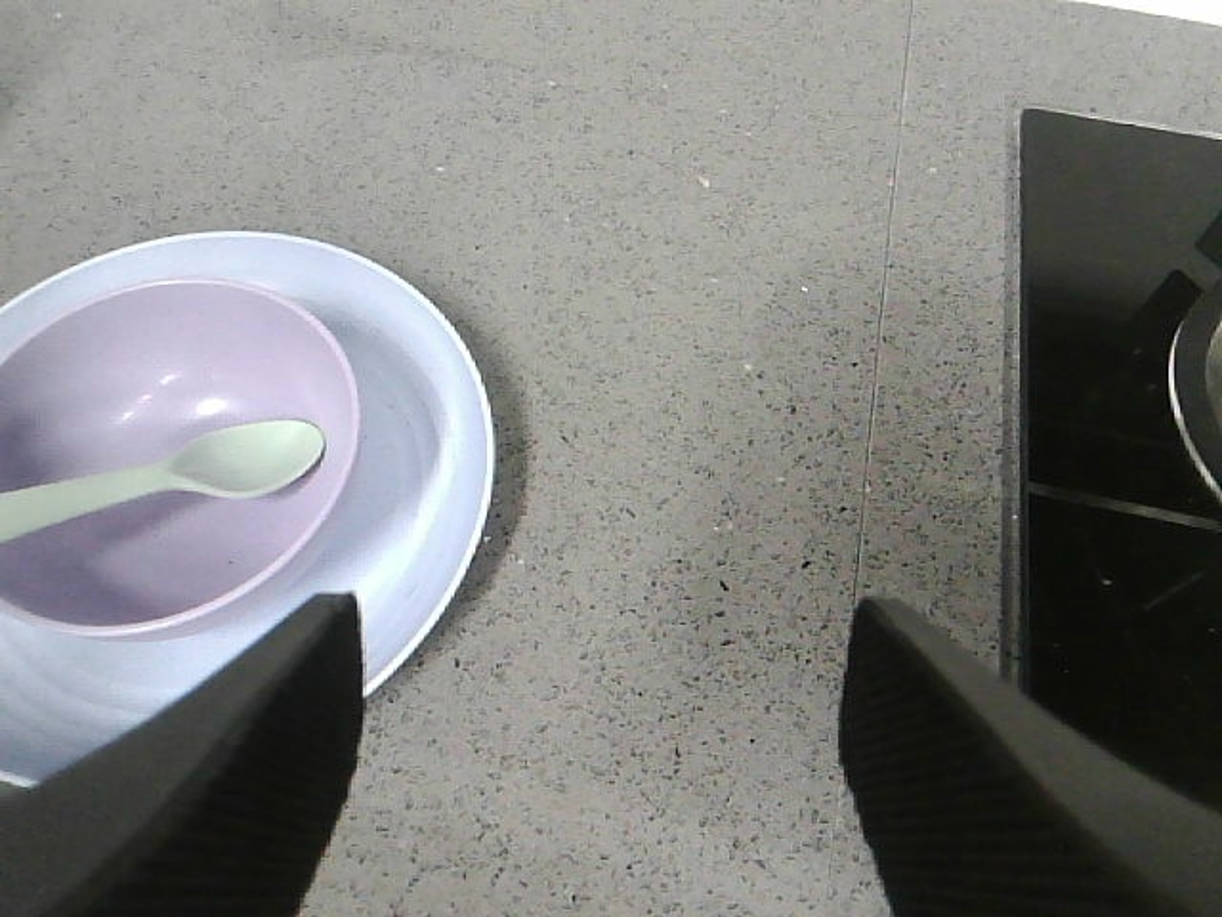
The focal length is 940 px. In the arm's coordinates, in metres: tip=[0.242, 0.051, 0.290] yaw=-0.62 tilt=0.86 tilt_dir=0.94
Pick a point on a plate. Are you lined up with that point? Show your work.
Plate: at (396, 543)
Where the gripper would land, going straight down: (593, 826)
Gap right in the image ≈ -0.072 m
Gap up in the image ≈ 0.095 m
Image right, in the arm's axes = (cos(yaw), sin(yaw)) = (cos(-0.62), sin(-0.62)) = (0.814, -0.581)
Image up, in the arm's axes = (-sin(yaw), cos(yaw)) = (0.581, 0.814)
Move = gap right * image right + gap up * image up = -0.072 * (0.814, -0.581) + 0.095 * (0.581, 0.814) = (-0.003, 0.119) m
Goal = tip + move = (0.242, 0.051) + (-0.003, 0.119) = (0.239, 0.170) m
Length of the move = sqrt((-0.003)^2 + 0.119^2) = 0.119 m
Lined up (within 0.02 m)? 0.119 >= 0.02, so no
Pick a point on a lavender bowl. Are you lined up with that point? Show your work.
Lavender bowl: at (159, 363)
Where the gripper would land, going straight down: (593, 826)
Gap right in the image ≈ -0.169 m
Gap up in the image ≈ 0.162 m
Image right, in the arm's axes = (cos(yaw), sin(yaw)) = (cos(-0.62), sin(-0.62)) = (0.814, -0.581)
Image up, in the arm's axes = (-sin(yaw), cos(yaw)) = (0.581, 0.814)
Move = gap right * image right + gap up * image up = -0.169 * (0.814, -0.581) + 0.162 * (0.581, 0.814) = (-0.043, 0.230) m
Goal = tip + move = (0.242, 0.051) + (-0.043, 0.230) = (0.199, 0.281) m
Length of the move = sqrt((-0.043)^2 + 0.230^2) = 0.234 m
Lined up (within 0.02 m)? 0.234 >= 0.02, so no
